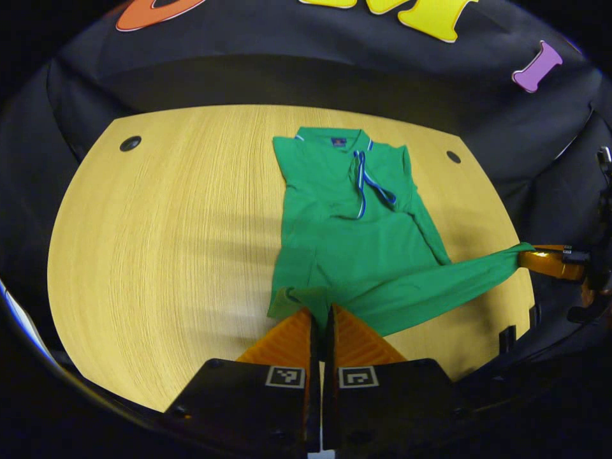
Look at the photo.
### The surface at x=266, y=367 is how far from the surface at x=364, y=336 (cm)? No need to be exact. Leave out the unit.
6

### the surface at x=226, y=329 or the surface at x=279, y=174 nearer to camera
surface at x=226, y=329

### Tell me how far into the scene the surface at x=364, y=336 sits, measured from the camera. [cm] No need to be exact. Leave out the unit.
9

